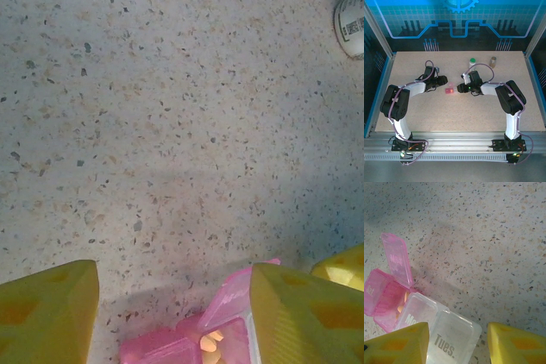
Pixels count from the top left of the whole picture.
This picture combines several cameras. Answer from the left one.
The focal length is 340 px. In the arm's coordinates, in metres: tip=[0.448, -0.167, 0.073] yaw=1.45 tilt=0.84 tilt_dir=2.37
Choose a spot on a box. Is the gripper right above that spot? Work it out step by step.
Box: pixel (216, 329)
Going straight down, the gripper lands at: (96, 255)
Error right in the image: about 0.048 m
Error up in the image: about -0.033 m
Image right, in the arm's axes = (cos(yaw), sin(yaw)) = (cos(1.45), sin(1.45)) = (0.121, 0.993)
Image up, in the arm's axes = (-sin(yaw), cos(yaw)) = (-0.993, 0.121)
Move = error right * image right + error up * image up = 0.048 * (0.121, 0.993) + (-0.033) * (-0.993, 0.121) = (0.039, 0.044) m
Target = tip + move = (0.448, -0.167) + (0.039, 0.044) = (0.487, -0.123) m
Distance to move = sqrt(0.039^2 + 0.044^2) = 0.059 m
Lined up (within 0.02 m)? 0.059 >= 0.02, so no
